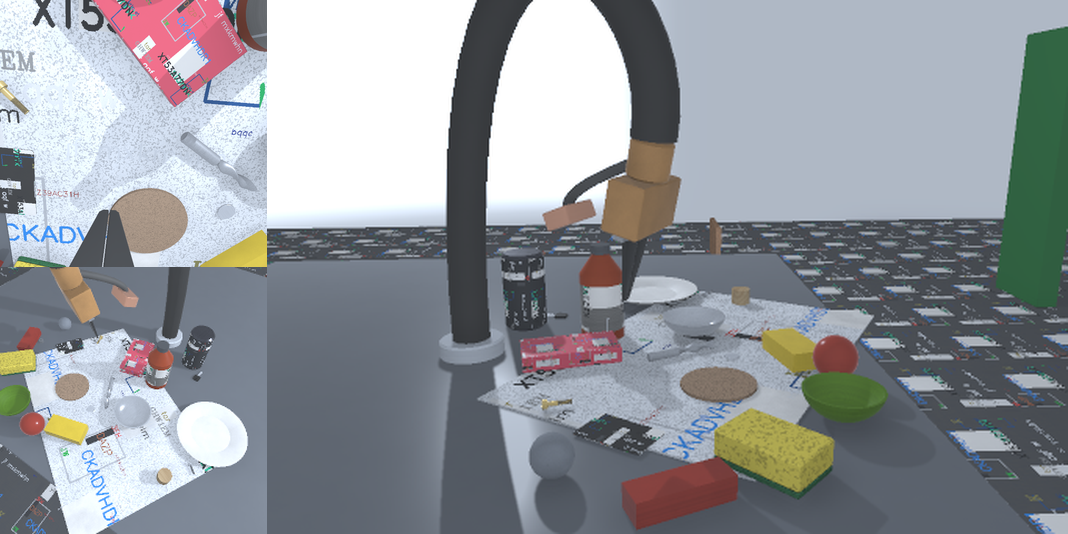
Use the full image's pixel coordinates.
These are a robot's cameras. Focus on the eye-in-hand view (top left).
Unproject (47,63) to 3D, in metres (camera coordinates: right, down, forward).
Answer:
(-0.079, -0.064, 0.180)

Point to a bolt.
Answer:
(9, 95)

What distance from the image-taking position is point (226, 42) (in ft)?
0.531

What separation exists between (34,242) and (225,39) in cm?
30.3

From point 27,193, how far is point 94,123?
0.378 feet

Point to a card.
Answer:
[10,179]

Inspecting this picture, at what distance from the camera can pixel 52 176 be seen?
0.221 metres

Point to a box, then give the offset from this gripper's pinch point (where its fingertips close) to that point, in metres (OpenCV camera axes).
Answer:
(176, 40), offset (0.046, -0.114, 0.054)

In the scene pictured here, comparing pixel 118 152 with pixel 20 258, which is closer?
pixel 118 152

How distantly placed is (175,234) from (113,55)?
0.219 metres

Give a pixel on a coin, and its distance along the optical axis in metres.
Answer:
(226,211), 0.244 metres

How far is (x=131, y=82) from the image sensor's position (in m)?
0.190

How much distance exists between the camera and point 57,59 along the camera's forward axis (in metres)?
0.180

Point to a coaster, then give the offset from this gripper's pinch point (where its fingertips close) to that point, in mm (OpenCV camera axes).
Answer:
[151, 219], offset (34, 62, 136)

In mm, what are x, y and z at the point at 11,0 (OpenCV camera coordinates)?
(-100, -110, 163)

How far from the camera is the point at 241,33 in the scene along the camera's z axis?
0.579ft

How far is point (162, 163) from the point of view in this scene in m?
0.221

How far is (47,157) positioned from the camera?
0.212 meters

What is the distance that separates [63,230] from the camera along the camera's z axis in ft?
0.811

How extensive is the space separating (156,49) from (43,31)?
9.9 cm
